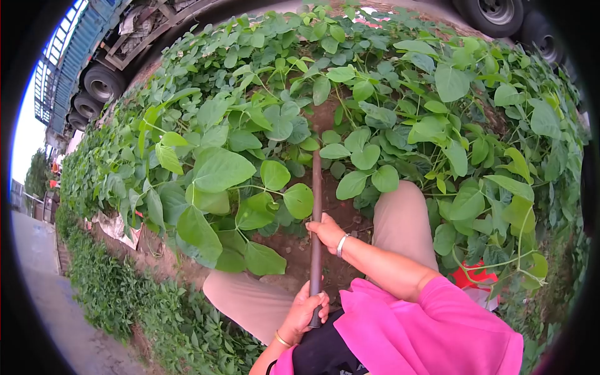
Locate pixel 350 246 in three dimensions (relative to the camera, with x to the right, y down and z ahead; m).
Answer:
(0.092, 0.116, 0.367)

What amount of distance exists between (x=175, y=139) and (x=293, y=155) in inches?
15.58

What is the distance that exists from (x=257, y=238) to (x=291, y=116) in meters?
0.600

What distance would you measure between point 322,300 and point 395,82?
0.751 meters

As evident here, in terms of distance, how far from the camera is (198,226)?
0.862ft

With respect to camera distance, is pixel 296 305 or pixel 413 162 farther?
pixel 413 162

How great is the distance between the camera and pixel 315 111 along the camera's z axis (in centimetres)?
99.4

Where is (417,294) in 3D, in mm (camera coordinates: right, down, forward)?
(200, 187, 259)

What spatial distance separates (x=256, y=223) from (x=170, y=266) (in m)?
1.085

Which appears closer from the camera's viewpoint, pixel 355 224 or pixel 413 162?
pixel 413 162

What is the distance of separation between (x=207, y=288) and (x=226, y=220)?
0.187 m

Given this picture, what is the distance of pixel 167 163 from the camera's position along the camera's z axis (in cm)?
22.6

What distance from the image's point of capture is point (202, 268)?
90.1cm

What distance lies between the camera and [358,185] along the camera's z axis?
15.48 inches

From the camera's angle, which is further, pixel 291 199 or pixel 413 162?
pixel 413 162

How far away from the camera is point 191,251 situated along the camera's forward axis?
295 millimetres

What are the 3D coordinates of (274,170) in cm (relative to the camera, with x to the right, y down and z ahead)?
(-5.3, -3.3, 33.7)

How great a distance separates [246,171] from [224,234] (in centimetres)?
15.4

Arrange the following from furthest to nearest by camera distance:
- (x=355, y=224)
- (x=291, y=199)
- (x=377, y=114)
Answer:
1. (x=355, y=224)
2. (x=377, y=114)
3. (x=291, y=199)

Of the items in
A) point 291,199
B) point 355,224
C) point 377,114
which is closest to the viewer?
point 291,199

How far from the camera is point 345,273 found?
0.751 metres

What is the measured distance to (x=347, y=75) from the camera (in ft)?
1.525

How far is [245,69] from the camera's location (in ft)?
1.875
